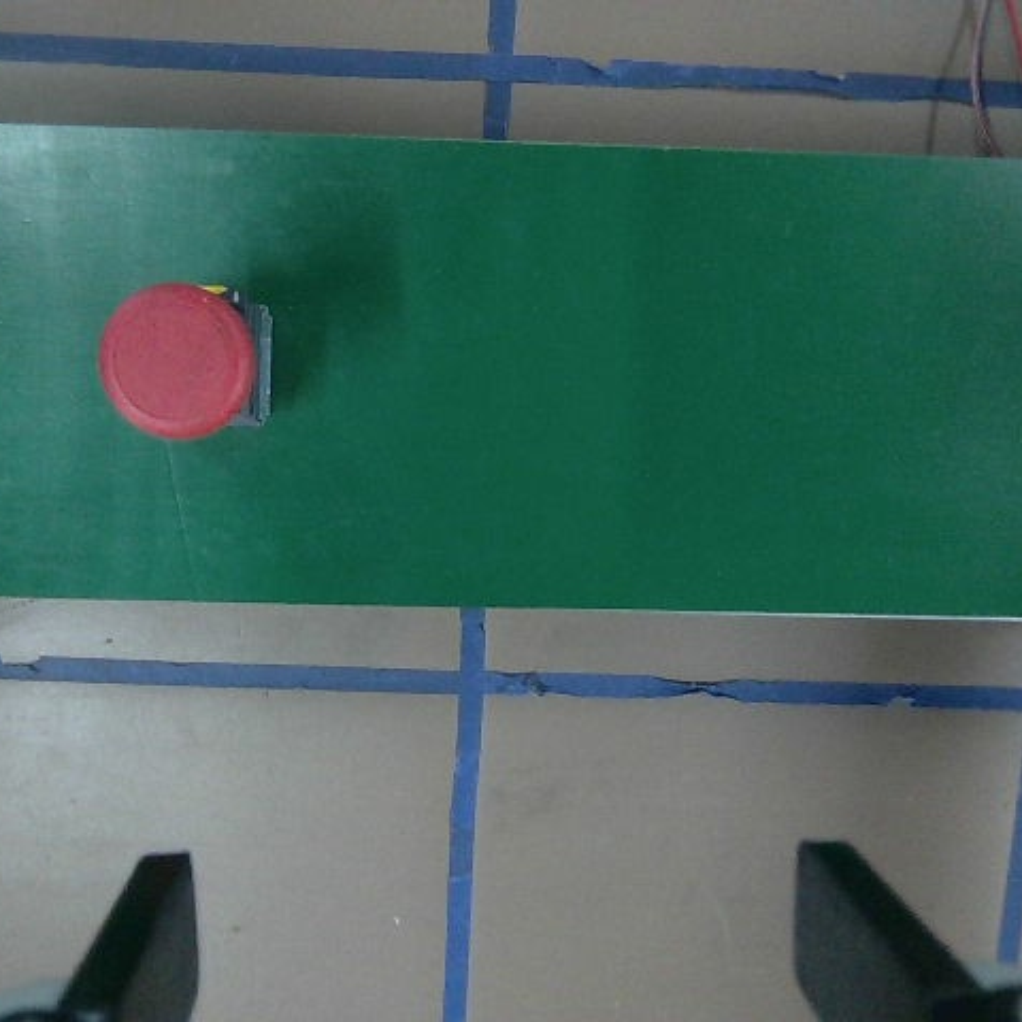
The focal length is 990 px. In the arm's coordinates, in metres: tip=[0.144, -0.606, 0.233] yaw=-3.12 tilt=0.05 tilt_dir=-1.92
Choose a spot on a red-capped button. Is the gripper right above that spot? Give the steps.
Red-capped button: pixel (177, 352)
Spot straight below the gripper: (436, 613)
Error right in the picture ≈ -0.070 m
Error up in the picture ≈ 0.094 m
Picture right, in the arm's axes = (cos(yaw), sin(yaw)) = (cos(-3.12), sin(-3.12)) = (-1.000, -0.022)
Picture up, in the arm's axes = (-sin(yaw), cos(yaw)) = (0.022, -1.000)
Move = error right · picture right + error up · picture up = -0.070 · (-1.000, -0.022) + 0.094 · (0.022, -1.000) = (0.072, -0.092) m
New position = tip + move = (0.144, -0.606) + (0.072, -0.092) = (0.216, -0.698) m
Distance to move = √(0.072² + (-0.092)²) = 0.117 m
Lined up (within 0.02 m)? 0.117 ≥ 0.02, so no
